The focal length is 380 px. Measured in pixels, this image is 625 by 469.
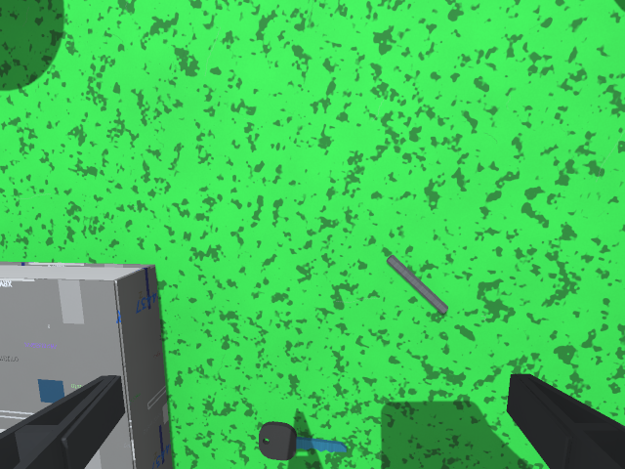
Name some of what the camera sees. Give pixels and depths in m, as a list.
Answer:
- book (84, 347): 0.186 m
- key (289, 442): 0.212 m

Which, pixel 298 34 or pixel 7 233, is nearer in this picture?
pixel 298 34

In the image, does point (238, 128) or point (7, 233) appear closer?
point (238, 128)

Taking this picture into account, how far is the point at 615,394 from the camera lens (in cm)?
18.4

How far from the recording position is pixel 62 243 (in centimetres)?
21.8

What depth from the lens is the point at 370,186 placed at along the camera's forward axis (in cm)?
18.6

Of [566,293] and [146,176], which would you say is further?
[146,176]

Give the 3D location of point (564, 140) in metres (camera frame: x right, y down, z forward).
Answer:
(0.113, -0.042, 0.170)

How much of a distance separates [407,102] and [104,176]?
0.536 ft

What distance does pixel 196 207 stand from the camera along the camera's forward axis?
0.202 m

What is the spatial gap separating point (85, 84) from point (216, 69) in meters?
0.073

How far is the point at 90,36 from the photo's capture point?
0.196m

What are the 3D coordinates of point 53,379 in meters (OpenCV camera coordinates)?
(-0.131, 0.073, 0.192)

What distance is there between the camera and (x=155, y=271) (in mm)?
211

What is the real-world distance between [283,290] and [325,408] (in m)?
0.070

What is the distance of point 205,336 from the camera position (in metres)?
0.213

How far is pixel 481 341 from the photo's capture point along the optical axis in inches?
7.49

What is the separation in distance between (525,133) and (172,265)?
18.9 cm
